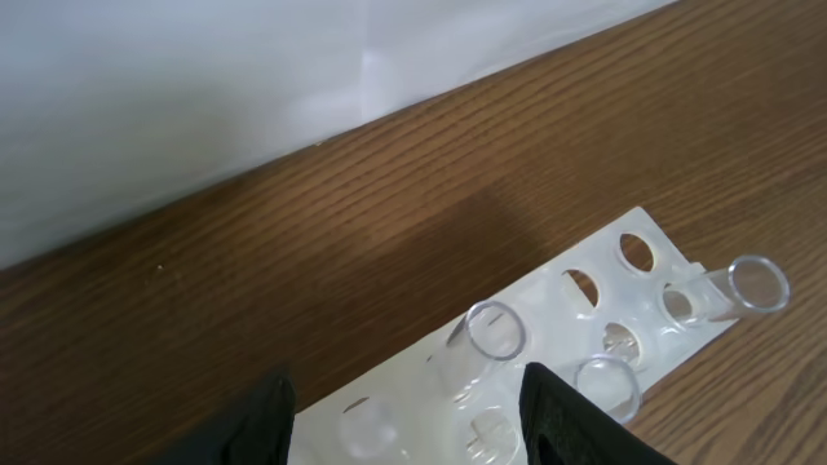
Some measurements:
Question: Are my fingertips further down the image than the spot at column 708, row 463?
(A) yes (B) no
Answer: (B)

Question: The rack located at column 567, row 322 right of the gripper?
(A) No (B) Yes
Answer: (B)

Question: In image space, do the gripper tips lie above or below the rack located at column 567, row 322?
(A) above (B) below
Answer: (B)

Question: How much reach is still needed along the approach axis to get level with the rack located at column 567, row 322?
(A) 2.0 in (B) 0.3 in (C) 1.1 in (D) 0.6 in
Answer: (A)

